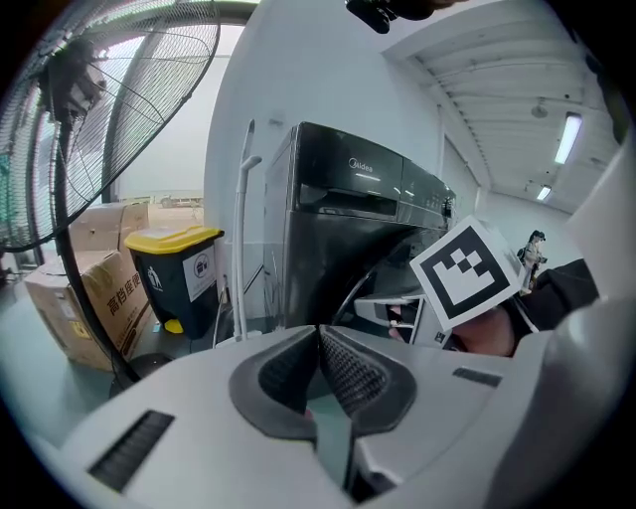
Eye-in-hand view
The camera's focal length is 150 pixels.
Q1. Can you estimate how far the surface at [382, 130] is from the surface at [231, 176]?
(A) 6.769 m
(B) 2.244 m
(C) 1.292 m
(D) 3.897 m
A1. C

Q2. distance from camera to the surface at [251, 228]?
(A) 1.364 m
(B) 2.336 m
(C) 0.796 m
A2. C

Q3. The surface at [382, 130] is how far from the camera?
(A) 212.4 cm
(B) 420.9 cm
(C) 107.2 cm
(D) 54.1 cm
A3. C

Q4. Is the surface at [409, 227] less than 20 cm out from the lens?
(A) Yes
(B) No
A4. B

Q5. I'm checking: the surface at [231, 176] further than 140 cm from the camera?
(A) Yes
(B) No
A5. B

